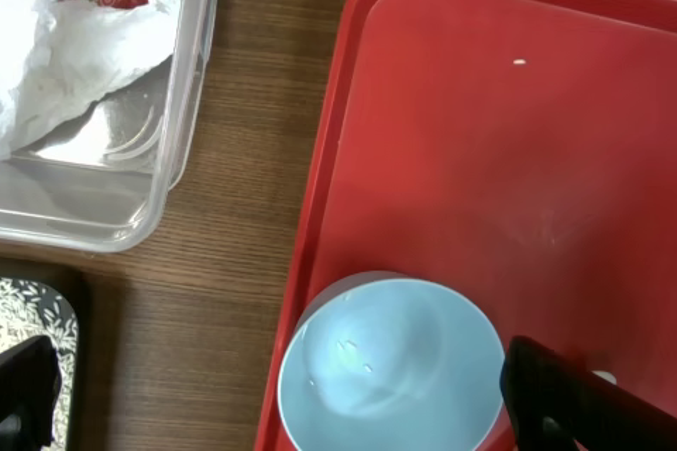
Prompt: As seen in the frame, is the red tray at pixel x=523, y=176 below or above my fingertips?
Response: above

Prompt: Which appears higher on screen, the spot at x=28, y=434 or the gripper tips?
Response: the gripper tips

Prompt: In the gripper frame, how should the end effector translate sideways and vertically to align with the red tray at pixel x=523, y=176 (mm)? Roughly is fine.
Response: right 140 mm and down 33 mm

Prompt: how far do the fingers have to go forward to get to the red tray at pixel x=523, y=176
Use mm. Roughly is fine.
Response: 174 mm

